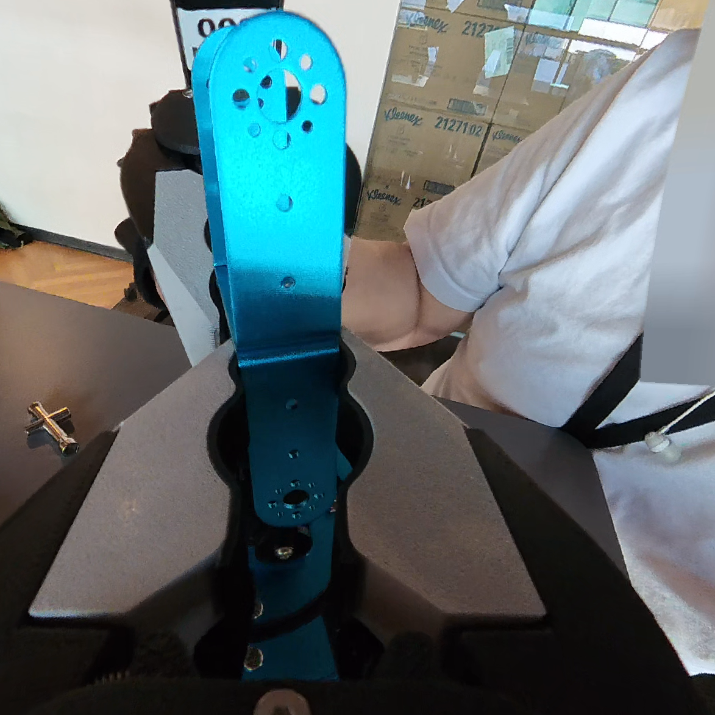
Prompt: How much distance lies between point (196, 231) and point (578, 452), point to point (centimetres)? Tell me briefly.
Response: The straight-line distance between point (196, 231) and point (578, 452) is 30.9cm.

Prompt: Point (559, 336) is it farther from camera than point (196, 231)? Yes or no?
Response: yes

Prompt: what's the real distance point (394, 110) to point (29, 241)
Use centimetres. Tell me briefly.
Response: The Euclidean distance from point (394, 110) to point (29, 241) measures 215.0cm.

Prompt: Would point (394, 110) be farther from the viewpoint than point (61, 416)? Yes or no?
Response: yes

Prompt: Please report the distance between the lens and point (29, 241). Use centimetres. Tell me briefly.
Response: The distance from the camera to point (29, 241) is 267.1cm.

